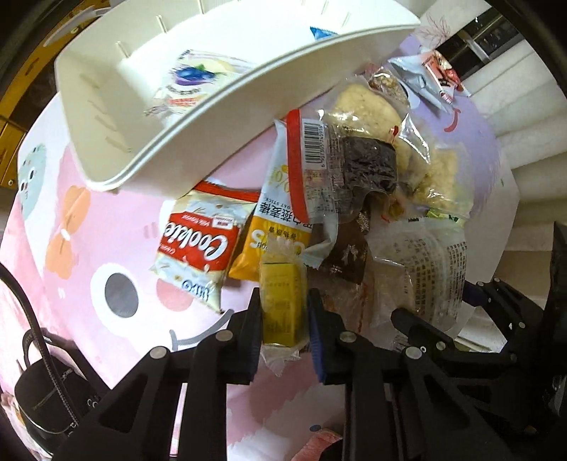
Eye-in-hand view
distance the white divided tray at pixel column 213, row 103 and the orange oat stick at pixel column 273, row 220
A: 0.31 m B: 0.16 m C: 0.61 m D: 0.08 m
Answer: D
Guess how far the small yellow snack bar at pixel column 282, row 301 is from the lens.
A: 0.10 m B: 0.18 m C: 0.06 m
Answer: A
From where this photo was taken, how far away is the dark brownie pack at pixel column 361, row 167?
A: 0.13 m B: 0.09 m
Answer: A
So which is further, point column 151, row 75 or the white divided tray at pixel column 213, row 103?
A: point column 151, row 75 B: the white divided tray at pixel column 213, row 103
Answer: A
How far is the blueberry-print packet at pixel column 191, row 80 from the small yellow snack bar at pixel column 282, row 301?
A: 0.16 m B: 0.28 m
Answer: A
Point column 306, row 301 or the orange oat stick at pixel column 273, row 220, which one's closer?
A: point column 306, row 301 B: the orange oat stick at pixel column 273, row 220
Answer: A
